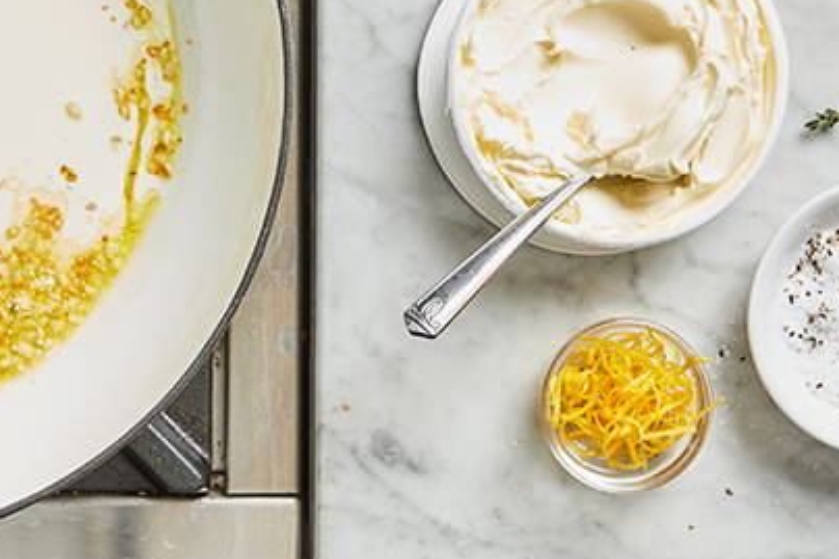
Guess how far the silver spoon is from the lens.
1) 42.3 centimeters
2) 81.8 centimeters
2)
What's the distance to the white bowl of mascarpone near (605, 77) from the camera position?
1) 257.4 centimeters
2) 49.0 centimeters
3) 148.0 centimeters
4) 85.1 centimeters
4)
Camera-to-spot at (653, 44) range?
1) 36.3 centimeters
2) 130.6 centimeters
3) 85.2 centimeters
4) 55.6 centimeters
3)
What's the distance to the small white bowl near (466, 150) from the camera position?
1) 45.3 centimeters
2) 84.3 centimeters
2)
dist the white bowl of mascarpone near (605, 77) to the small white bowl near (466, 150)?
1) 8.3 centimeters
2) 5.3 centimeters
2)
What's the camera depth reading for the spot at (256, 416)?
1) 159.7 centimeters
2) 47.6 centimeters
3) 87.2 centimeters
3)
